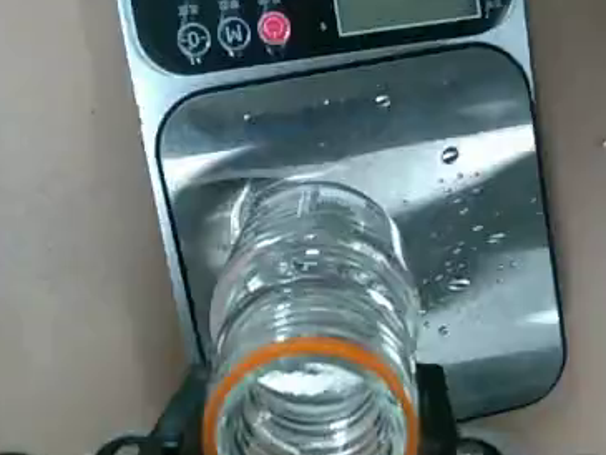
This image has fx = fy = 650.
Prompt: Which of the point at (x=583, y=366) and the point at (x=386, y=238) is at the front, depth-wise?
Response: The point at (x=386, y=238)

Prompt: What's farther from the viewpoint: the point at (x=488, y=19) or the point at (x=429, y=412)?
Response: The point at (x=488, y=19)

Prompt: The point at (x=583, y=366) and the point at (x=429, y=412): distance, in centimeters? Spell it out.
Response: Eighteen centimetres

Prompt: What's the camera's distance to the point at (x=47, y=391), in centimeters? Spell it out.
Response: Twenty-five centimetres

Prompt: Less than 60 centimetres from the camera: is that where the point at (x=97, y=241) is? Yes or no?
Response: Yes

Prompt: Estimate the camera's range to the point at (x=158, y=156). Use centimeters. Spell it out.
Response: Twenty-two centimetres

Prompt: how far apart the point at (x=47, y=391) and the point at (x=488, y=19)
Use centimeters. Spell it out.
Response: Twenty-one centimetres

